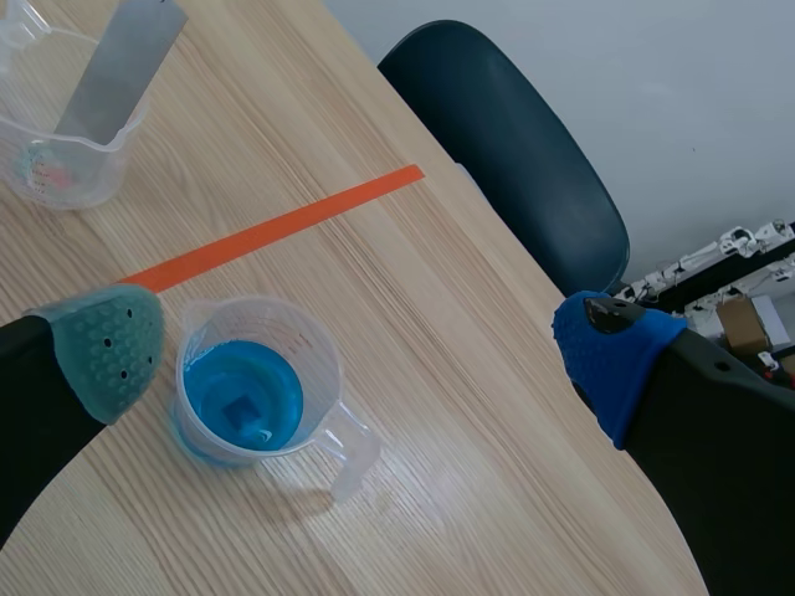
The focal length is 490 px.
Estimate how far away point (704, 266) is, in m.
1.63
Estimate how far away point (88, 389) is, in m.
0.09
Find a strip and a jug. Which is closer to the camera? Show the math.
Strip: at (183, 267), depth ≈ 36.5 cm
Jug: at (268, 322), depth ≈ 30.6 cm
Comparison: 30.6 < 36.5
Closer: jug
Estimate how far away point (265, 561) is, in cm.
30.4
